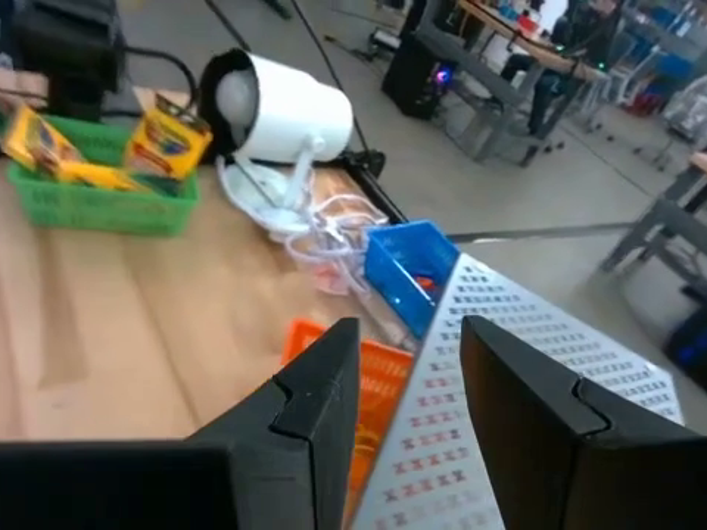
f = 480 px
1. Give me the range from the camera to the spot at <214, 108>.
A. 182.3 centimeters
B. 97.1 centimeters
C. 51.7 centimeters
C.
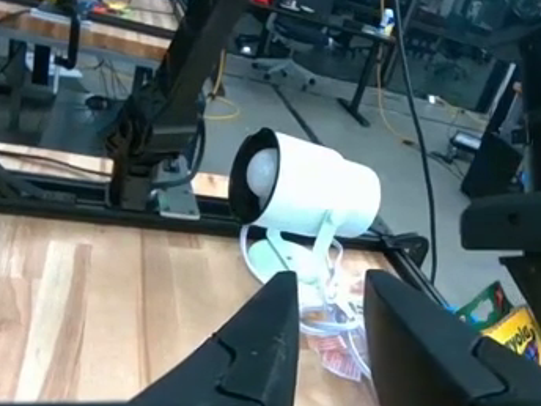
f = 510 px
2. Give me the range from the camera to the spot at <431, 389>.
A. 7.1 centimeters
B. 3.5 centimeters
A.
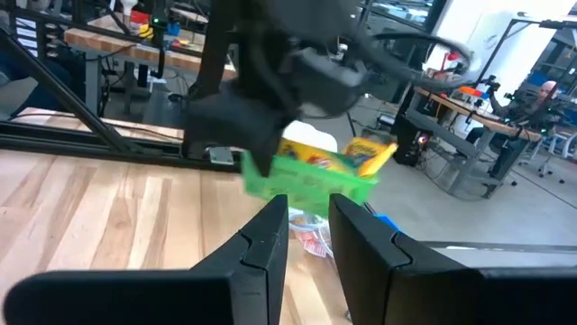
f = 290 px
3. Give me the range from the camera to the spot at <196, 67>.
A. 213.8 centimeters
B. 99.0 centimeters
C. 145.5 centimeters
C.
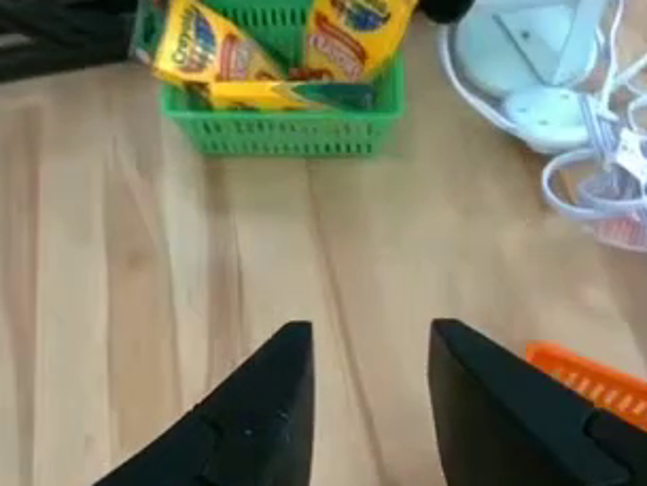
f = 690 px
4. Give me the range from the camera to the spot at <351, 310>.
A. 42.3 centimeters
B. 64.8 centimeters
A.
